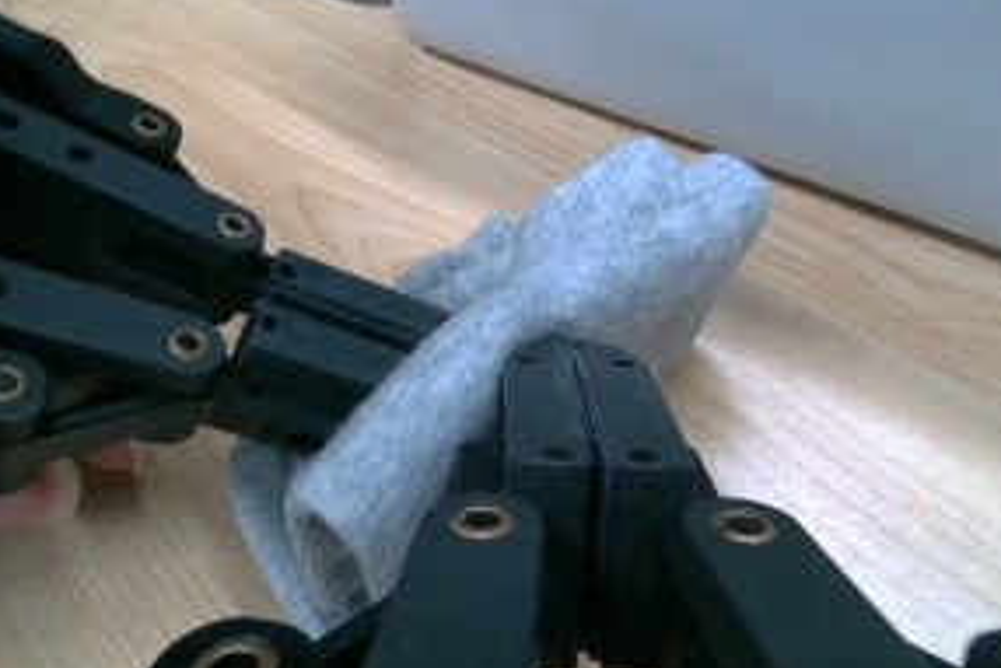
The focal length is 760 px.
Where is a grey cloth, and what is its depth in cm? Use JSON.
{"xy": [607, 271], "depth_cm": 9.2}
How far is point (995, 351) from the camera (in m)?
0.14
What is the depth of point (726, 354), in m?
0.15
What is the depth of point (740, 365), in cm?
14.9
